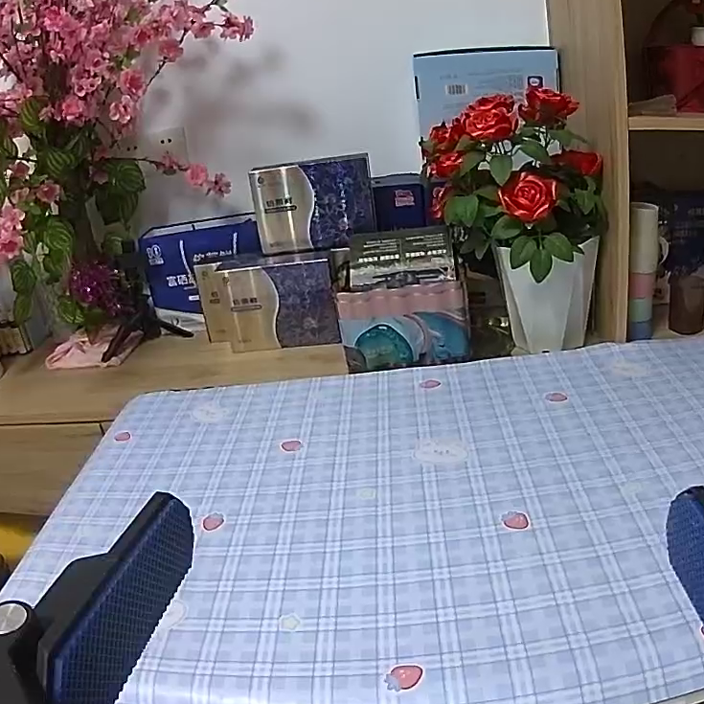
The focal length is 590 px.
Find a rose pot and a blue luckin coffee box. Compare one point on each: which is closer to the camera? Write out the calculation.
Rose pot: pixel (549, 316), depth ≈ 92.2 cm
Blue luckin coffee box: pixel (176, 247), depth ≈ 112.0 cm
Comparison: 92.2 < 112.0
Answer: rose pot
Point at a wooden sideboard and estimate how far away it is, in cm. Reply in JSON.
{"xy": [6, 446], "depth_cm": 94.0}
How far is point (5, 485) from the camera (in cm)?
97.9
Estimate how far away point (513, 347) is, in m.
1.000
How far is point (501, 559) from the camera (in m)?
0.519
